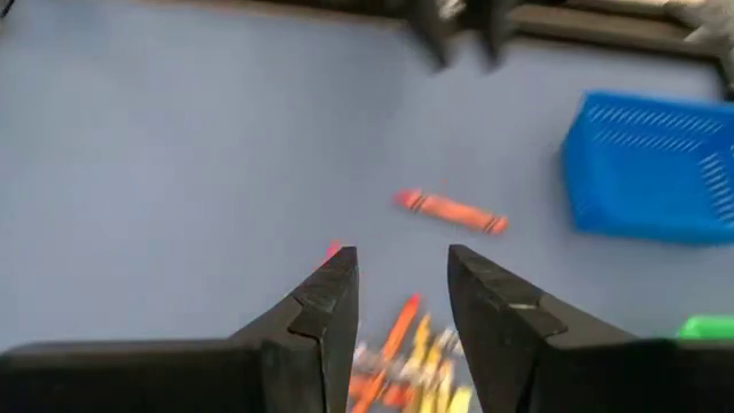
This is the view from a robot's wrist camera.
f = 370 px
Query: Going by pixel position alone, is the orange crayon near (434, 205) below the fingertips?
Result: no
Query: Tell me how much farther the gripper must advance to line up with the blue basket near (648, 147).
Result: 24.9cm
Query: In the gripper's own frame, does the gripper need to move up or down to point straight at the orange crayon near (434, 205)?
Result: down
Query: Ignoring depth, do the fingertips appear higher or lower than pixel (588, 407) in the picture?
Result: higher
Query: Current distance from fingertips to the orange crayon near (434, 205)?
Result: 20.6cm
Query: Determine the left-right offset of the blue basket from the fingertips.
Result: right by 25.6cm
